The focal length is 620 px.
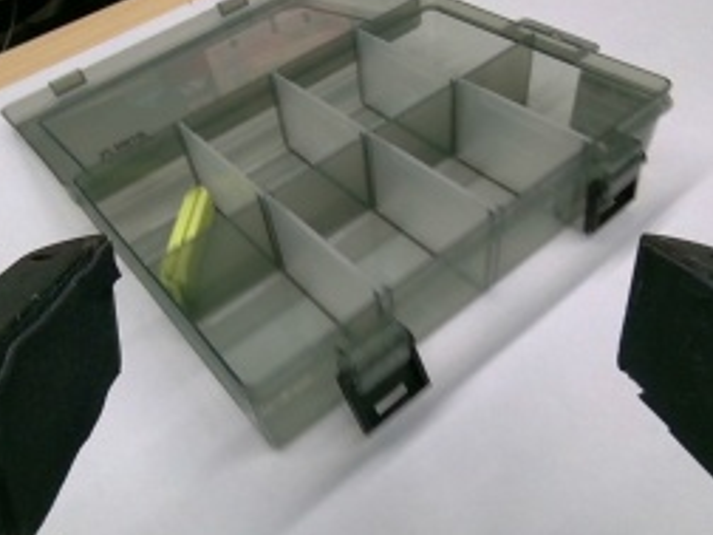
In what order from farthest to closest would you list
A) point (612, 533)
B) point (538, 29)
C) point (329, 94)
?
point (329, 94), point (538, 29), point (612, 533)

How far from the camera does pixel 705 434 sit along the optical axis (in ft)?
0.290

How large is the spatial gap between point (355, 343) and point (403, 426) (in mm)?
37

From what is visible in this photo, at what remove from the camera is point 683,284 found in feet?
0.299

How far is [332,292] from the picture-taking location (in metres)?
0.214

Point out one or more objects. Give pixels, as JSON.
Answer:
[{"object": "thin strip", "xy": [188, 242]}]

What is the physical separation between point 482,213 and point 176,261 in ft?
0.337

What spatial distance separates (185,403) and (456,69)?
0.207 meters

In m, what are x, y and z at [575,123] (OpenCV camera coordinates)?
(0.097, -0.064, 0.276)

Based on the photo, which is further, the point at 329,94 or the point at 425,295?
the point at 329,94

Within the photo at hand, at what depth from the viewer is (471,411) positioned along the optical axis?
0.198 meters

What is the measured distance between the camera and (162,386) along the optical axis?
0.214 metres

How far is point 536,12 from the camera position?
0.361 m

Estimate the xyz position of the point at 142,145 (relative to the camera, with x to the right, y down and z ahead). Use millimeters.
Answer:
(-87, -49, 246)

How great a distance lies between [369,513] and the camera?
17.9 centimetres

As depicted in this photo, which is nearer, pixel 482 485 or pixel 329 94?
pixel 482 485

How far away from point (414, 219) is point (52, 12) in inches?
62.38

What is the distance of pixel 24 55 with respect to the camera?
1.407 ft
